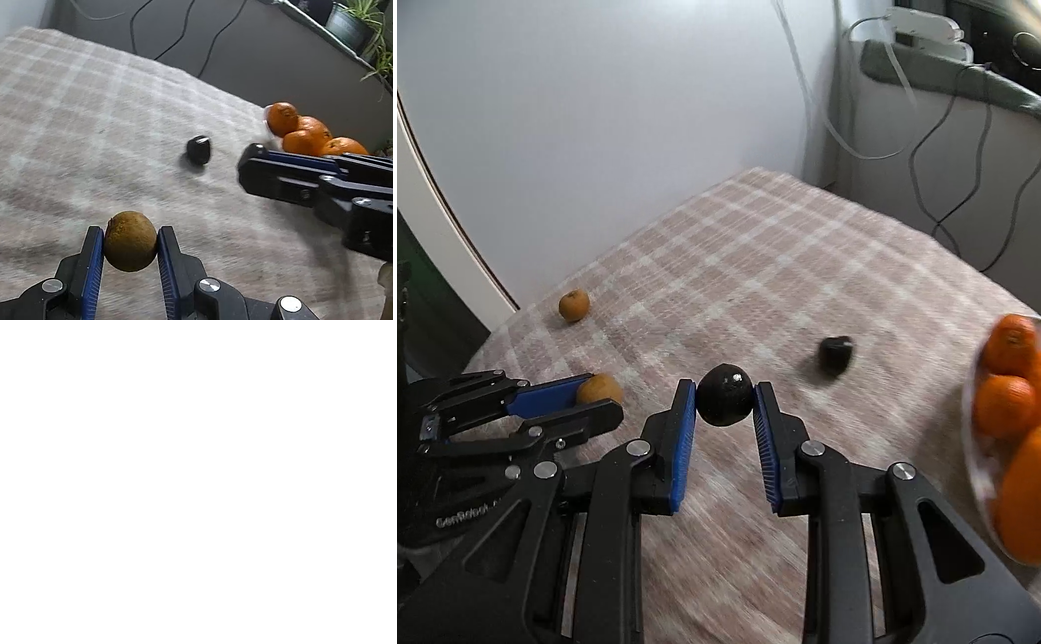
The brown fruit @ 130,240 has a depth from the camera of 106 millimeters.
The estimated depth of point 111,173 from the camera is 184 millimeters.
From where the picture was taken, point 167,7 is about 531 millimeters away.
